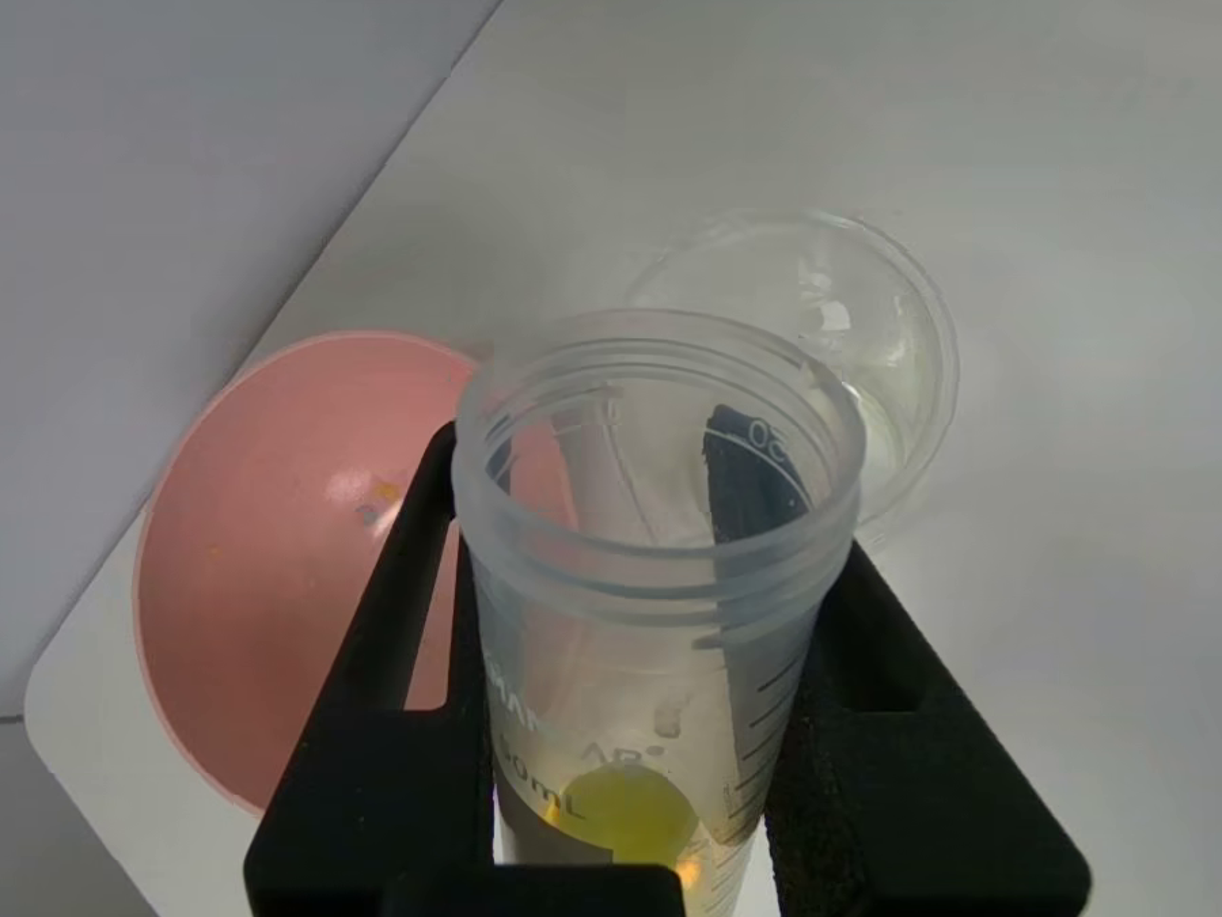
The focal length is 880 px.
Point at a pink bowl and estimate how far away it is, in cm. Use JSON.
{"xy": [281, 491], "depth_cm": 31.7}
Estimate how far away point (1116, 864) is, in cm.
24.9
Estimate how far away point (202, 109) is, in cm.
30.0
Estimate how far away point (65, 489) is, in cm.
34.9
